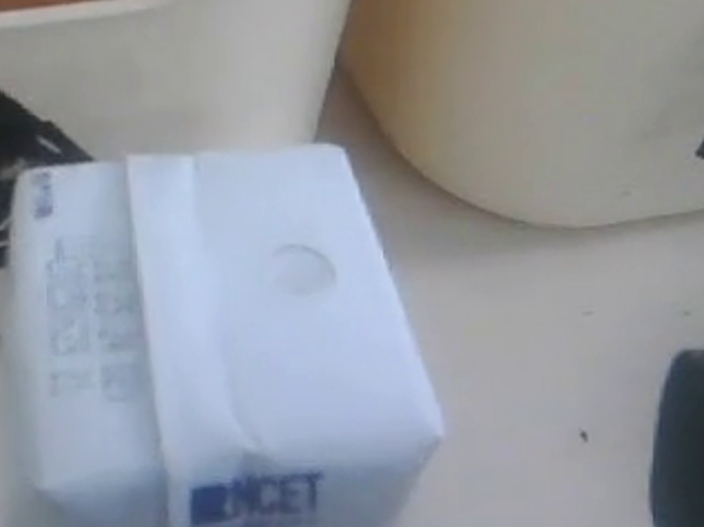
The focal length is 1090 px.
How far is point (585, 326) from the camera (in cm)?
25.2
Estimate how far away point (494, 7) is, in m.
0.231
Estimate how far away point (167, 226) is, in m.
0.127
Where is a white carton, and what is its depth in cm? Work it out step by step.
Location: (229, 424)
Endpoints: (14, 459), (437, 441)
Size in pixels = √((437 − 14)² + (459 − 441)²) = 423 px
Actual size ≈ 4.2 cm
Distance = focal length × actual size / size in pixels = 1090 × 4.2 / 423 = 10.8 cm
